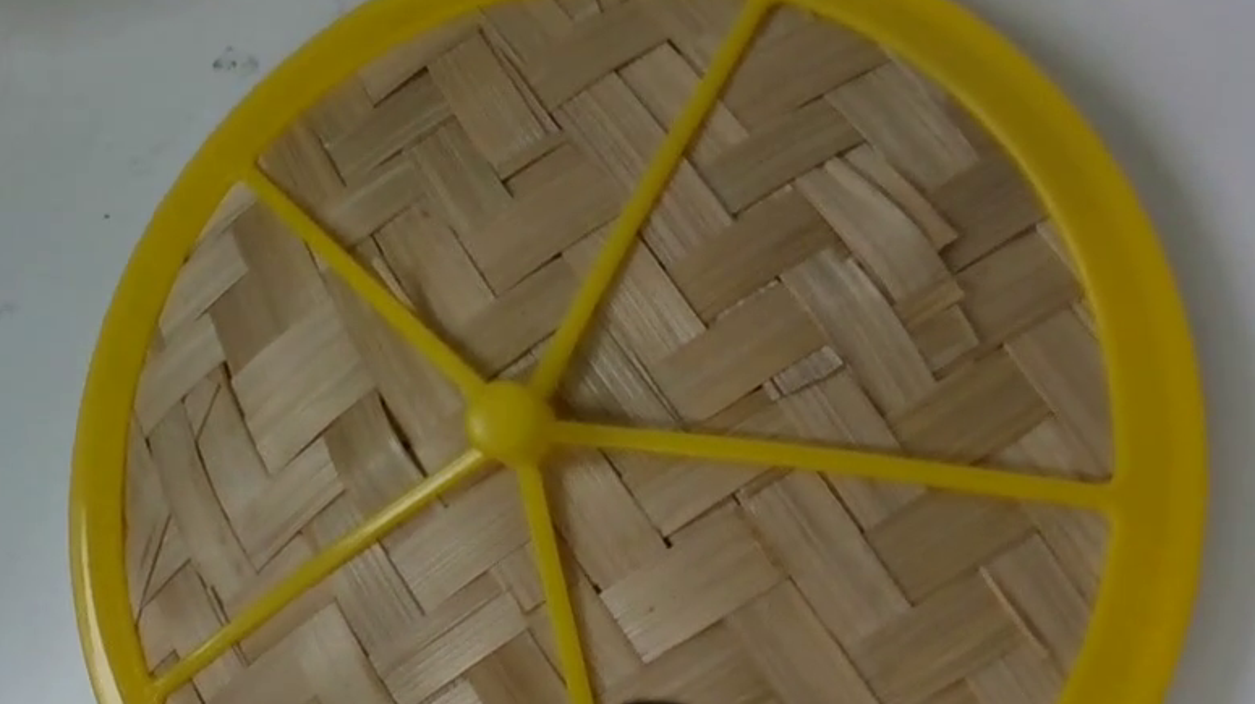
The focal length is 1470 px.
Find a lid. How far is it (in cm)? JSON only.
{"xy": [776, 358], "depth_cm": 26.7}
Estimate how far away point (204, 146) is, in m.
0.338
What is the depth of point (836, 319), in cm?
26.7
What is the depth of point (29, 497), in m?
0.346
